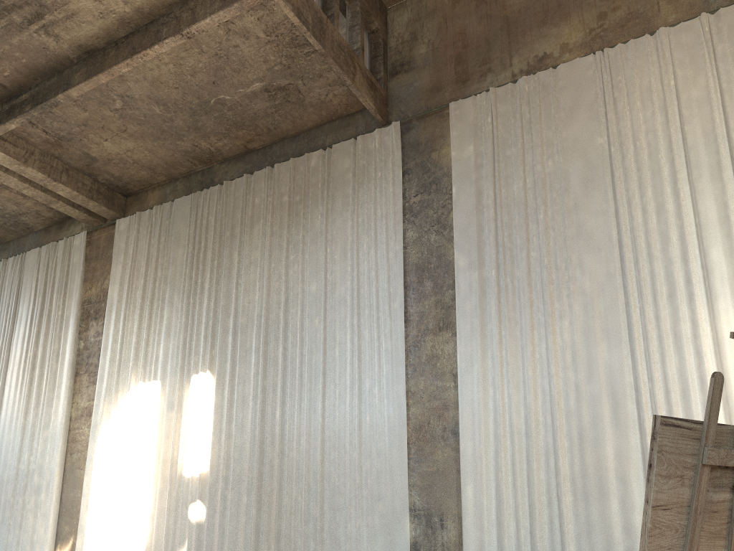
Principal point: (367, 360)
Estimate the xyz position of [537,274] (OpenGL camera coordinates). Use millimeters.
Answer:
(2611, 1323, -9660)

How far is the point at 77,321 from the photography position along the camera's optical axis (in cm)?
1517

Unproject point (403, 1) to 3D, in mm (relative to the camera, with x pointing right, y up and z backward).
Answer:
(723, 7180, -12586)

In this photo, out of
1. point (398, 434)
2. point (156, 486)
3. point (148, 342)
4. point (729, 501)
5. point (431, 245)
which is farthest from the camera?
point (148, 342)

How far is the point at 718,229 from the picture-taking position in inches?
335

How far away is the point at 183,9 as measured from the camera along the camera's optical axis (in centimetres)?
992

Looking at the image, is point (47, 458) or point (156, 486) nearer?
point (156, 486)

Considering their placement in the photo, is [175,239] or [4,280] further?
[4,280]

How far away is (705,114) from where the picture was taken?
897 cm

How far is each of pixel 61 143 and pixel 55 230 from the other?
156 inches

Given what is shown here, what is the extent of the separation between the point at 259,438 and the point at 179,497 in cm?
219

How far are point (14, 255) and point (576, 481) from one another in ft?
52.2

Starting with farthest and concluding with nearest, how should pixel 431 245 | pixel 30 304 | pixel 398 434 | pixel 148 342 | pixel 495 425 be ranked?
1. pixel 30 304
2. pixel 148 342
3. pixel 431 245
4. pixel 398 434
5. pixel 495 425

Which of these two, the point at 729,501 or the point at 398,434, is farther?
the point at 398,434

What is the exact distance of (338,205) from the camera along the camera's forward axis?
1193 cm

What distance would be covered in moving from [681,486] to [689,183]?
28.1 ft

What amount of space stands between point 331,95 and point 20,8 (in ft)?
17.3

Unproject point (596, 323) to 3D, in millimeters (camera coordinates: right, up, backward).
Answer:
(3270, 536, -8995)

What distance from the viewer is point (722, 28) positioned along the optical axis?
9121 millimetres

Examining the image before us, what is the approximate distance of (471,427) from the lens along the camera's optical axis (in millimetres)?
9566

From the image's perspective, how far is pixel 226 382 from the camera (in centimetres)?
1227

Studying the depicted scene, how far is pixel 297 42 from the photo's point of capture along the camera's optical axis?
10738 mm

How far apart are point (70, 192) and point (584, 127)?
11.1 metres
